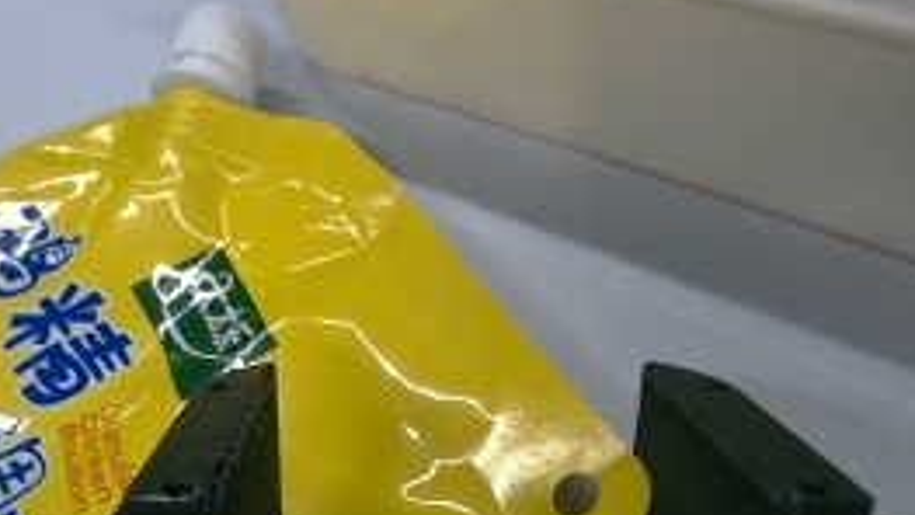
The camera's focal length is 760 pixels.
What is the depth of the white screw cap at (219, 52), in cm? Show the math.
Actual span ≈ 2.0 cm
Edges: (171, 45), (267, 60)
Span in pixels = √((267 - 171)² + (60 - 45)²) = 97 px
Depth = focal length × actual span / span in pixels = 760 × 2.0 / 97 = 15.7 cm
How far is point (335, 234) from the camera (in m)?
0.140
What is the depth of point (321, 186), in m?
0.146
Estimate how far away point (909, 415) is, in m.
0.117
